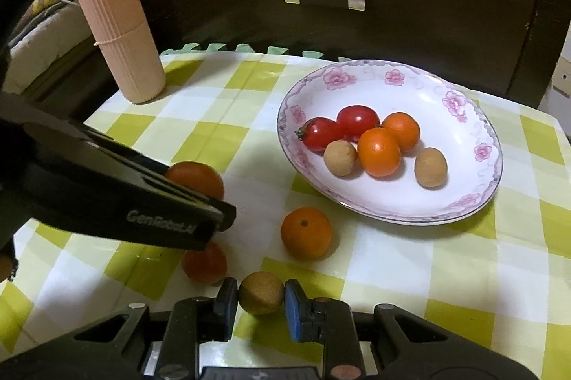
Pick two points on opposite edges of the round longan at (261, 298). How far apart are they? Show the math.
True span ≈ 2.2 cm
Opposite edges: (261, 271), (261, 315)
Apparent span = 315 − 271 = 44 px
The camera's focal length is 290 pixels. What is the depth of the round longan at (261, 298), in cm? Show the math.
Distance = focal length × true span / apparent span = 290 × 2.2 / 44 = 14.5 cm
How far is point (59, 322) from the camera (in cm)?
18.1
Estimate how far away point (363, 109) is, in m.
0.21
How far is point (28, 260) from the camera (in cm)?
21.4
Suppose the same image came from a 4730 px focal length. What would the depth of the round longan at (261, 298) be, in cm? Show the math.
Distance = focal length × true span / apparent span = 4730 × 2.2 / 44 = 236.5 cm
